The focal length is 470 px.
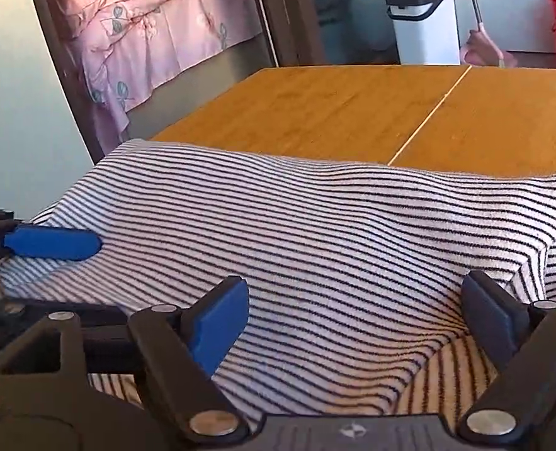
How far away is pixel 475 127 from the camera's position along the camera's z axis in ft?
1.014

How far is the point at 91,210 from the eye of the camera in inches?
10.92

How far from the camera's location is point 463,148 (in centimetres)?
29.1

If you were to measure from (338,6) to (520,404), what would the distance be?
178.8 centimetres

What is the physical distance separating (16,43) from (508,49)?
182.9 cm

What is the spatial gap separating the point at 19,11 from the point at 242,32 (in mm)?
1322

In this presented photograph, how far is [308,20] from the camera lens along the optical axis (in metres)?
1.335

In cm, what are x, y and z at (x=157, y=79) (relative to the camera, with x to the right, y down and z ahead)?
(-45.7, -52.1, 163.0)

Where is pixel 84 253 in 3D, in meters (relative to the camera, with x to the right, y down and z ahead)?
(-0.113, 0.018, 0.256)

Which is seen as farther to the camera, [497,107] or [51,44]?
[51,44]

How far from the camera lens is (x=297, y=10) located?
130.5 cm

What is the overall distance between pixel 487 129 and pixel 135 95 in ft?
4.869

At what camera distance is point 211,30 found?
1.737 m

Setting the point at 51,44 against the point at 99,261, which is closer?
the point at 99,261

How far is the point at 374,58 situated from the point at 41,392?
1.895 m

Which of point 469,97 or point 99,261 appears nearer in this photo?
point 99,261

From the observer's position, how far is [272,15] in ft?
4.304

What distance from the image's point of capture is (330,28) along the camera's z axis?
5.250ft

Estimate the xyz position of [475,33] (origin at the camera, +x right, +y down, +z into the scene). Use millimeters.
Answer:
(756, -744, 1598)

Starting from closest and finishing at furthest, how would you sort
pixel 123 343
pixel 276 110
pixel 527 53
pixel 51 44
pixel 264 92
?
pixel 123 343, pixel 276 110, pixel 264 92, pixel 51 44, pixel 527 53

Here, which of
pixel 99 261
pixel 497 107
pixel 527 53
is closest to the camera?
pixel 99 261

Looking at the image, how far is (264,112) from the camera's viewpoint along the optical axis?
0.439 meters

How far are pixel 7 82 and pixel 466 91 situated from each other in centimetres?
71.4
